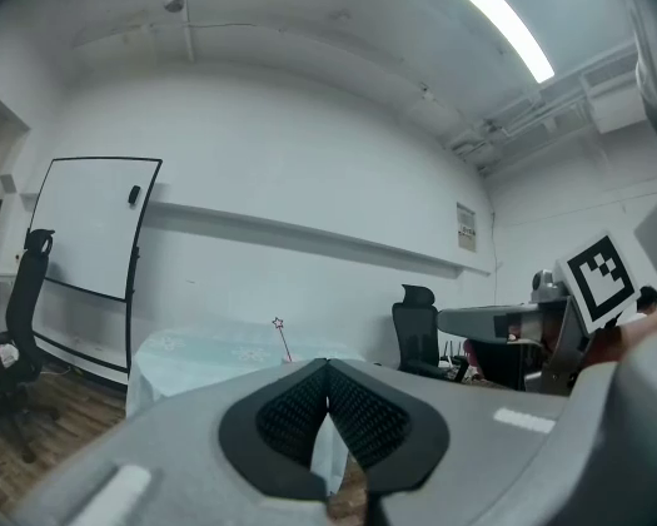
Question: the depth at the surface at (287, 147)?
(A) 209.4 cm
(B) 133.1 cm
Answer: B

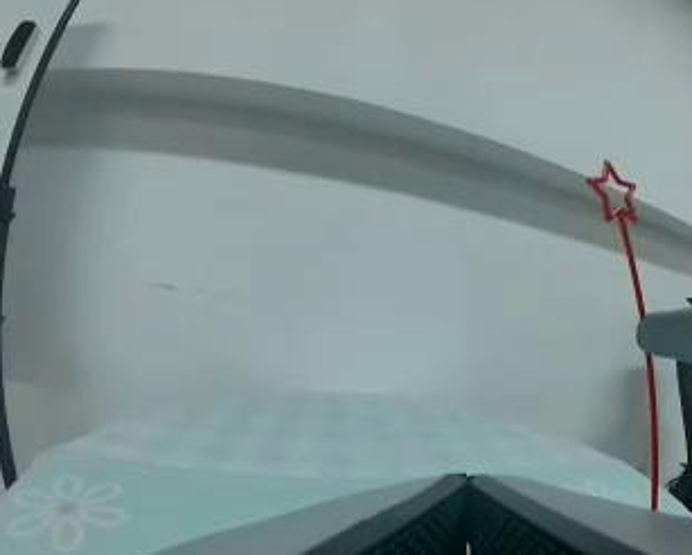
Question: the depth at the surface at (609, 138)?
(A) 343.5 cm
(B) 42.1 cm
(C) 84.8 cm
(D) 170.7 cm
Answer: C

